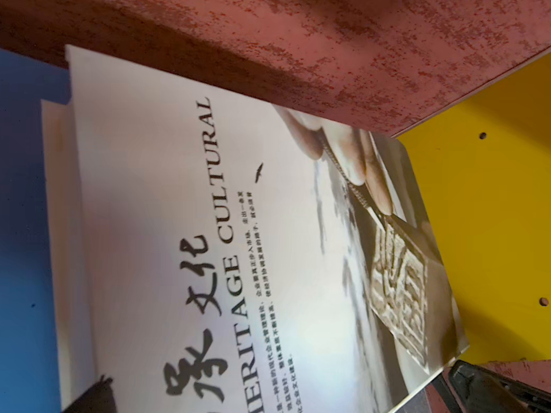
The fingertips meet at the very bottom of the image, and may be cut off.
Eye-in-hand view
Is the robot's tool lined up with the white book, allowing 4 centimetres of error? True or false?
Answer:
True.
With 10 centimetres more along my pointing direction, would I still be short of the white book? True or false?
Answer:
False.
